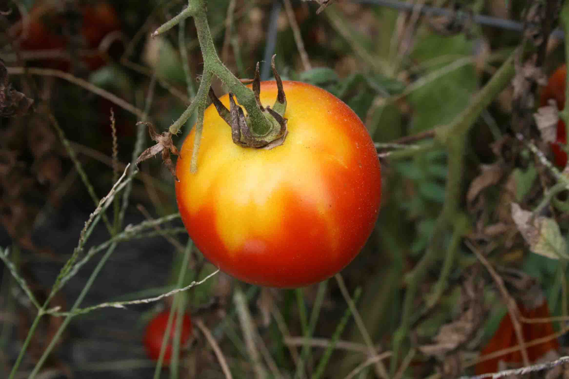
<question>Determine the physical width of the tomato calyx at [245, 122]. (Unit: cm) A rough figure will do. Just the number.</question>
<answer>3</answer>
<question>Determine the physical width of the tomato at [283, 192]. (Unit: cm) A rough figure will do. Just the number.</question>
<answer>7</answer>
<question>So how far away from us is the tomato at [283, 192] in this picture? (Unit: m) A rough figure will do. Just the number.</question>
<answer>0.28</answer>
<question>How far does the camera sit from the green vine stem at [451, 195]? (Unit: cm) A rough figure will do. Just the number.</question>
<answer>40</answer>
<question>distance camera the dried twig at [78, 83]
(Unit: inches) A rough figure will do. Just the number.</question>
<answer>16</answer>
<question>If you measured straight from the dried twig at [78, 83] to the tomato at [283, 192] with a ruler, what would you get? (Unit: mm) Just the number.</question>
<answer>167</answer>
